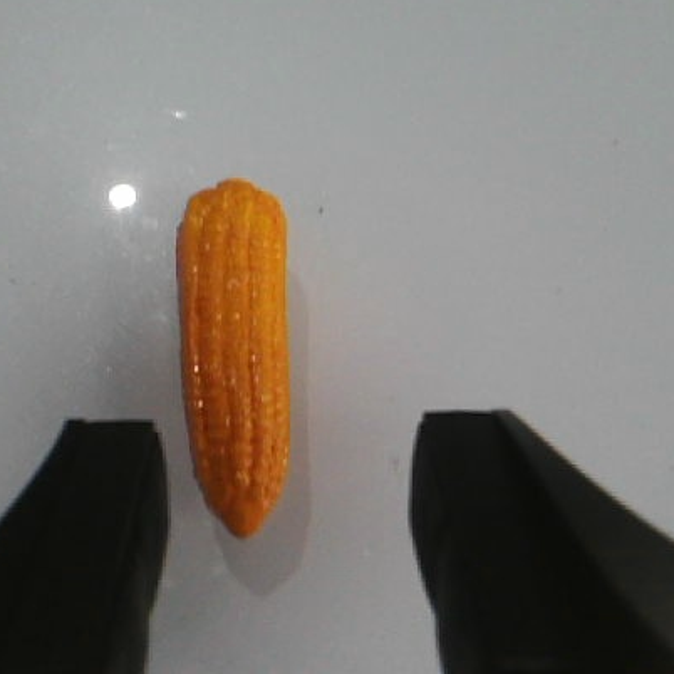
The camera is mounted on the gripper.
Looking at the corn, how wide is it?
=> 4.0cm
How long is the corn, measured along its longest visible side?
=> 13.9cm
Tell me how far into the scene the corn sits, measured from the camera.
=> 32.7cm
